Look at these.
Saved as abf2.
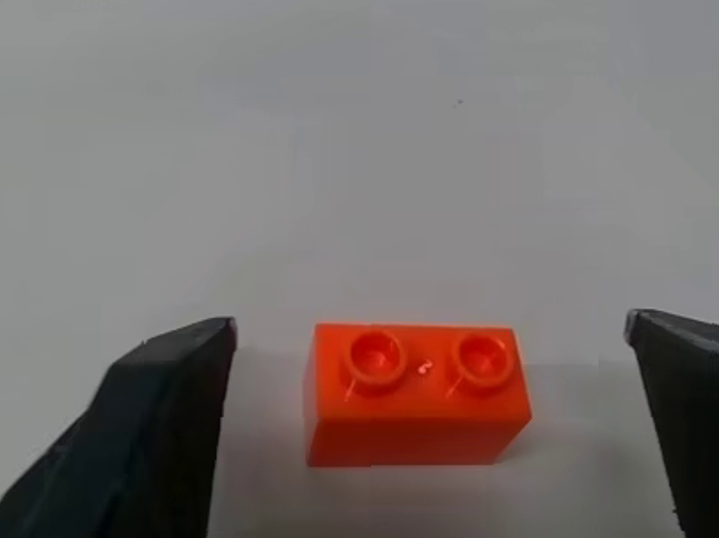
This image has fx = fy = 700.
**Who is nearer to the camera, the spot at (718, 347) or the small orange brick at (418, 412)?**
the spot at (718, 347)

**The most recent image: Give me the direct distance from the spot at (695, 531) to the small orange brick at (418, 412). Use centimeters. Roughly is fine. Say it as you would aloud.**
four centimetres

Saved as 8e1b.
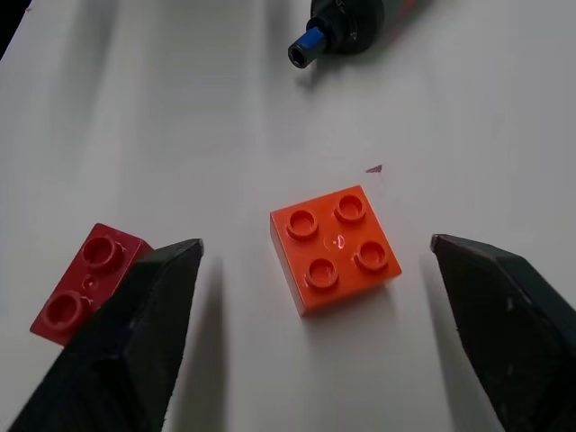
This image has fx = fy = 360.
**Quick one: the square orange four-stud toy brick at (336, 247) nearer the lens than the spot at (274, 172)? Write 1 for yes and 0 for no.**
1

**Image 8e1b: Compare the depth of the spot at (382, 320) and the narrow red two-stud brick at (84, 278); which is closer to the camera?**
the narrow red two-stud brick at (84, 278)

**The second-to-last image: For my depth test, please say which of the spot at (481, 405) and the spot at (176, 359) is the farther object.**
the spot at (481, 405)

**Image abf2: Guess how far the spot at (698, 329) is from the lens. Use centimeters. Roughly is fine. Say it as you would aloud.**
nine centimetres

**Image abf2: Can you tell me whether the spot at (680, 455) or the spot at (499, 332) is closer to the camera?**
the spot at (680, 455)

